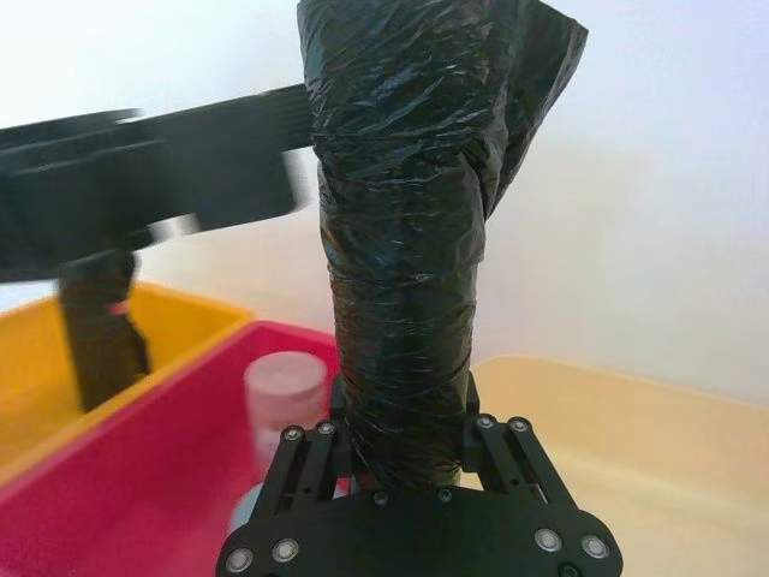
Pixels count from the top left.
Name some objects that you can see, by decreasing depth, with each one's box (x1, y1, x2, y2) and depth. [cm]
yellow plastic bin: [0, 282, 254, 486], 36.9 cm
beige plastic bin: [473, 357, 769, 577], 33.7 cm
red plastic bin: [0, 322, 338, 577], 30.1 cm
clear plastic bottle: [245, 351, 327, 478], 28.6 cm
light blue object: [229, 483, 345, 533], 20.4 cm

